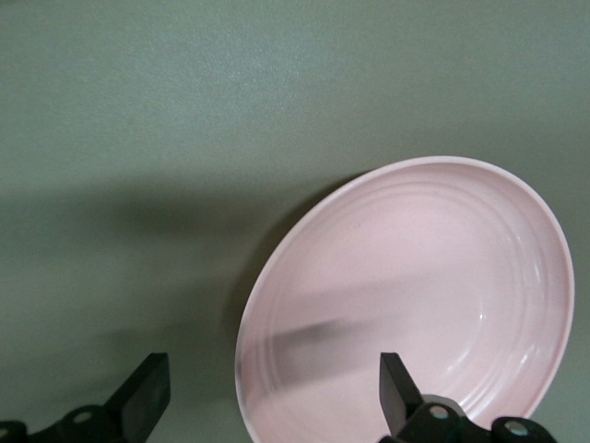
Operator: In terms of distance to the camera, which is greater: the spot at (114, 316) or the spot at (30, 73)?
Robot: spot at (114, 316)
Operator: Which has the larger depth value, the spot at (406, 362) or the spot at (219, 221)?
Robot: spot at (406, 362)
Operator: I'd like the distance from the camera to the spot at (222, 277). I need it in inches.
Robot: 7.0
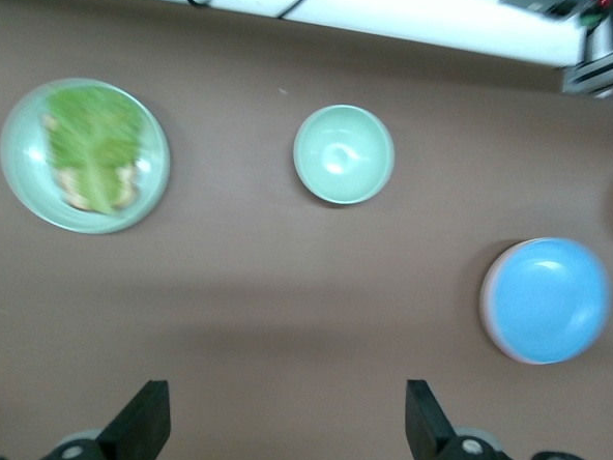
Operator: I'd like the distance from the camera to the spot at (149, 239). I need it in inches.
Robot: 22.6
